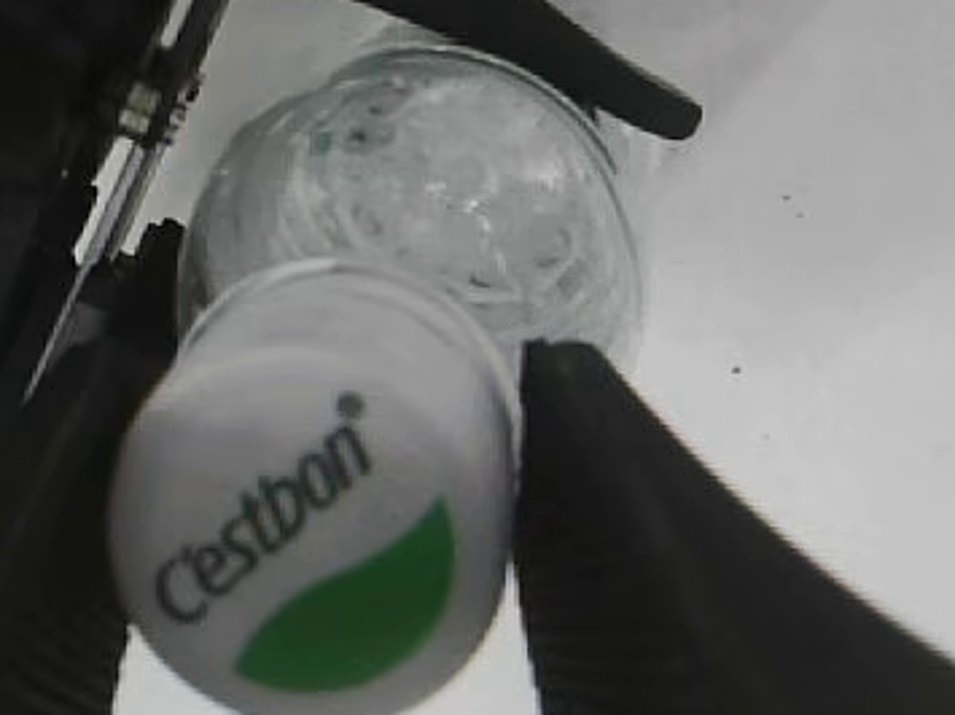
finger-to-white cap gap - 0.03 metres
